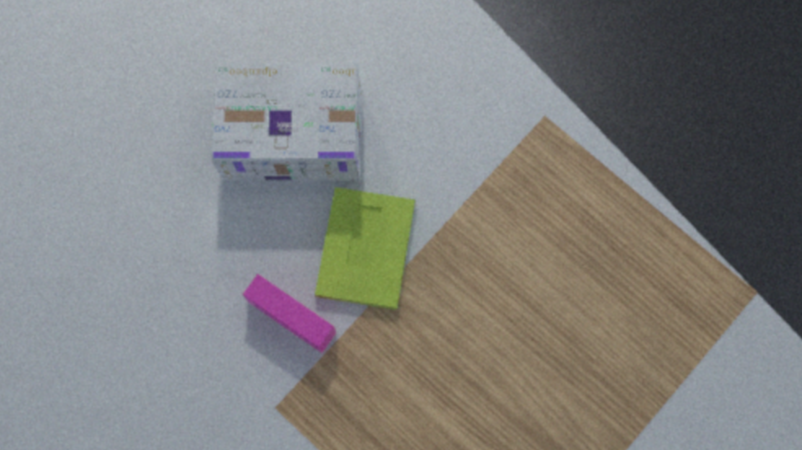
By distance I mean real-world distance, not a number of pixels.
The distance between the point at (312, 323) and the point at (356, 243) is 8.9 centimetres.
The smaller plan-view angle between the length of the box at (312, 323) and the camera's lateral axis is 35°.
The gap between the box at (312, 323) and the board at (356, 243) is 1.5 centimetres.
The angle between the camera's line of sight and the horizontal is 76°.
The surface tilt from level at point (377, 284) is 0°.
